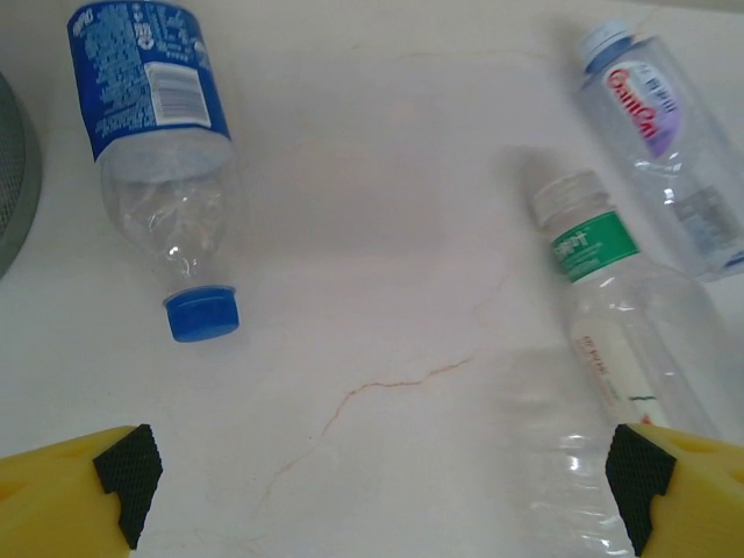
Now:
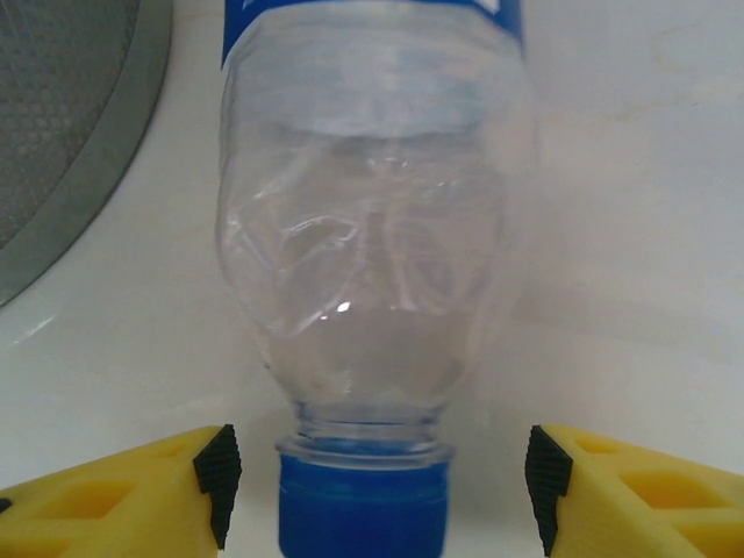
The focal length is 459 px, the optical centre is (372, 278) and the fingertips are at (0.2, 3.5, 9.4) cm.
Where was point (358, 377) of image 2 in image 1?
[185, 269]
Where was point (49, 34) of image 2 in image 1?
out of view
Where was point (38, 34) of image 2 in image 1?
out of view
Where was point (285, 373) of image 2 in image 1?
[160, 273]
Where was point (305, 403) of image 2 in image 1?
[171, 285]
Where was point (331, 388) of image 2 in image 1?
[176, 274]
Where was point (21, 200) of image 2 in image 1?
out of view
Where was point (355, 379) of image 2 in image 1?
[188, 271]
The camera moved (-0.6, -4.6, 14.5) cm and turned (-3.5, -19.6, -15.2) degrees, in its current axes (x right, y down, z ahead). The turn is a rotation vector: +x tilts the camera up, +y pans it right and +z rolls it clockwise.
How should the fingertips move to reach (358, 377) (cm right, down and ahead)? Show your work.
Same point in image 1: (185, 269)
Lens distortion: small
Without the rotation = (185, 269) rotated by (3.5, 19.6, 15.2) degrees = (361, 217)
Disparity in y = 217 − 377 = -160 px
Pixels from centre = 217 − 278 = -61 px
Depth = (focal length × move down − pixels from centre × move ahead) / disparity = (459 × (-4.6) − (-61) × 14.5) / (-160) = (-2111.4 − (-884.5)) / (-160) = -1226.9 / (-160) = 7.7 cm
Right of the camera = (x − centre x) × depth / focal length = (358 − 372) × 7.7 / 459 = -0.2 cm
Down from the camera = (y − centre y) × depth / focal length = (377 − 278) × 7.7 / 459 = 1.7 cm
Offset = (right, down, depth) − fingertips = (-0.2, 1.7, 7.7) − (0.2, 3.5, 9.4) = (-0.4, -1.8, -1.7) cm
Between the fingers? no
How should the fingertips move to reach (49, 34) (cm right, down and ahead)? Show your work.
Same point in image 1: out of view, so can't triangulate
Estimated depth ≈ 9.9 cm
Right of the camera ≈ -7.1 cm
Down from the camera ≈ -5.4 cm
Offset = (right, down, depth) − fingertips = (-7.1, -5.4, 9.9) − (0.2, 3.5, 9.4) = (-7.3, -8.9, 0.5) cm
Between the fingers? no
